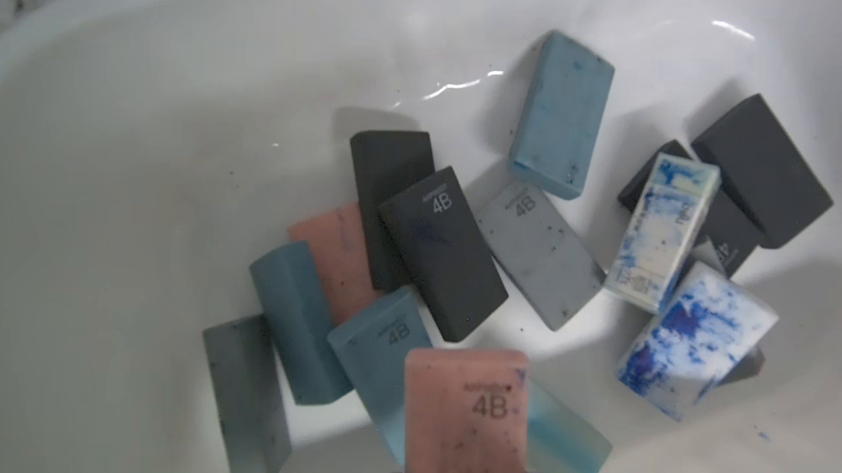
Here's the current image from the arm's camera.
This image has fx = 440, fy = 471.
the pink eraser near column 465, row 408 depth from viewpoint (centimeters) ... 8.4
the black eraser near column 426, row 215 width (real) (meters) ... 0.023
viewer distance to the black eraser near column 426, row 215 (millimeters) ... 124
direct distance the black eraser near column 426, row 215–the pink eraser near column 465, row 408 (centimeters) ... 5.6
